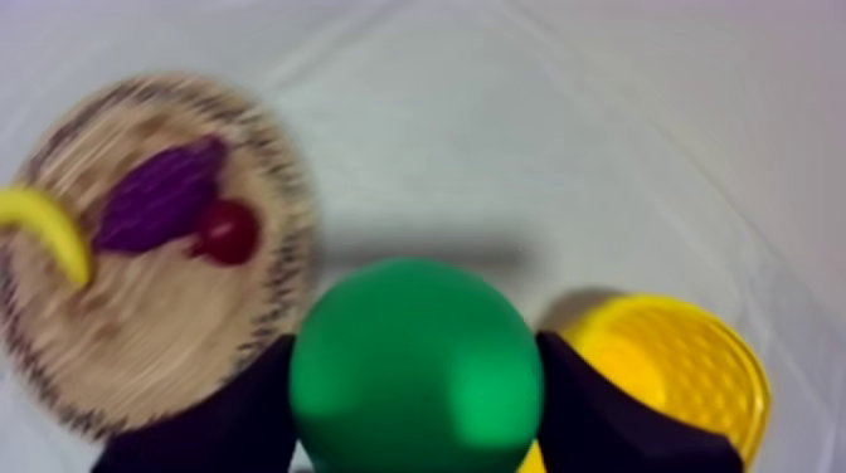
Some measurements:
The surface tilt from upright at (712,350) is 9 degrees.
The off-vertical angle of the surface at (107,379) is 82 degrees.
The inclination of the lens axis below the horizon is 76 degrees.
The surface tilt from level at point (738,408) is 78 degrees.
